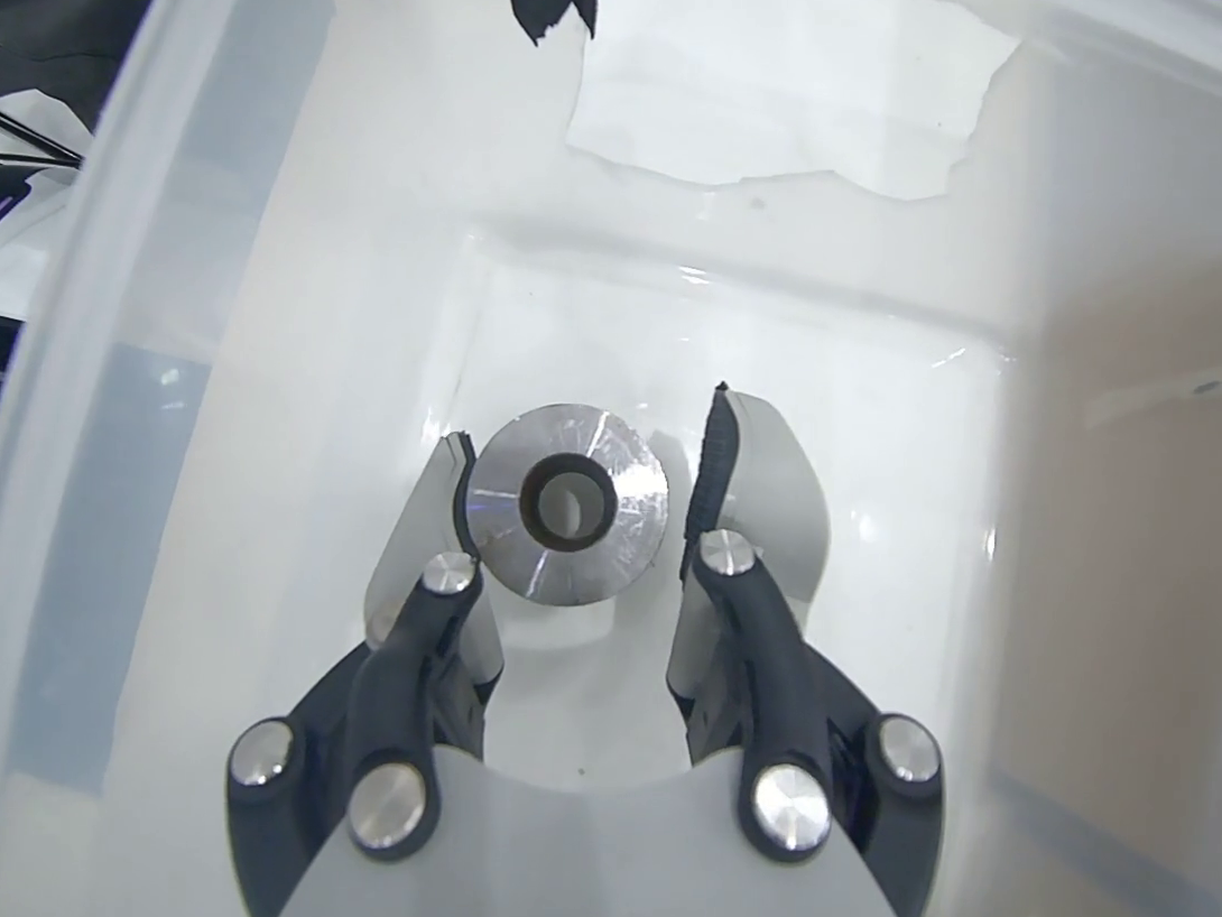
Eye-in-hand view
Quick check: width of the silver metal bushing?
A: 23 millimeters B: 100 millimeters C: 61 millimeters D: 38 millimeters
D

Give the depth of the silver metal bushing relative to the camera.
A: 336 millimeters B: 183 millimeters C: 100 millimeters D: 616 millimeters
C

